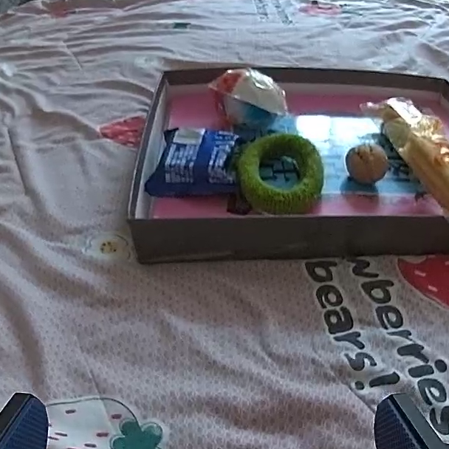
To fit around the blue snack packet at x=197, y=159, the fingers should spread 5.6 cm.
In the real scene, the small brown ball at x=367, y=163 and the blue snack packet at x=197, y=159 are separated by 12.8 cm, point to point.
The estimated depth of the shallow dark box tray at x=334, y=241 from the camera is 29.0 cm.
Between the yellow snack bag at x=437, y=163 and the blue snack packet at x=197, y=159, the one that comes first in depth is the yellow snack bag.
